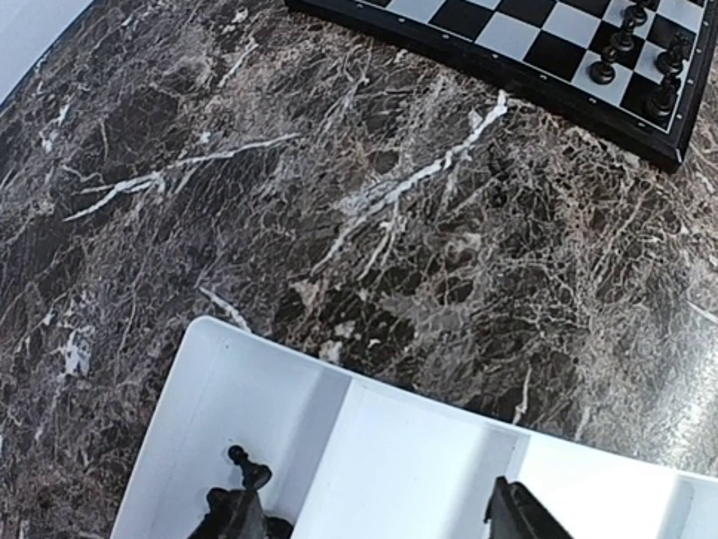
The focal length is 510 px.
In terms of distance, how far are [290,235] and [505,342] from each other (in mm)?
127

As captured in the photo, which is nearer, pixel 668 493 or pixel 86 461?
pixel 668 493

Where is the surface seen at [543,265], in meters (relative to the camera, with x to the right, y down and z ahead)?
(0.095, -0.002, 0.250)

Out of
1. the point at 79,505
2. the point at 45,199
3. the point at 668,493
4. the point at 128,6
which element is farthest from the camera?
the point at 128,6

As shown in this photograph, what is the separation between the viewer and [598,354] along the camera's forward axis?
232 mm

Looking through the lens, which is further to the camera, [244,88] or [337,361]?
[244,88]

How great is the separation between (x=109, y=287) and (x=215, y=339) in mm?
90

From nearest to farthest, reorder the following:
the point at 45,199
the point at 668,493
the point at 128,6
1. the point at 668,493
2. the point at 45,199
3. the point at 128,6

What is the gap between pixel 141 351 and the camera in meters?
0.268

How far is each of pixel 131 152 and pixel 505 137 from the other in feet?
0.788

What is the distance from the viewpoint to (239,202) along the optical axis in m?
0.288

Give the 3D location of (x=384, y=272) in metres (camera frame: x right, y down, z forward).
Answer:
(0.013, 0.002, 0.262)

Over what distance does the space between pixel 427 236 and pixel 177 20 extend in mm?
267

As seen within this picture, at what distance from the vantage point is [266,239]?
0.278 metres

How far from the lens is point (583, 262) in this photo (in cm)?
24.7

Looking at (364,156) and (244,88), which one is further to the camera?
(244,88)

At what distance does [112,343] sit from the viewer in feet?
0.894

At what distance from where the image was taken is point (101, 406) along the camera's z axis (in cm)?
26.2

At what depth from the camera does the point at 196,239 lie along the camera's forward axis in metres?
0.285

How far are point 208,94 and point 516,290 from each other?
232 millimetres

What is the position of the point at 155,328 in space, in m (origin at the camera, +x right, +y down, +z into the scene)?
(-0.115, 0.034, 0.271)

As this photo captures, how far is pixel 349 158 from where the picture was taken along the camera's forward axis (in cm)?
28.6

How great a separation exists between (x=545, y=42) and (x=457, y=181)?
4.22 inches
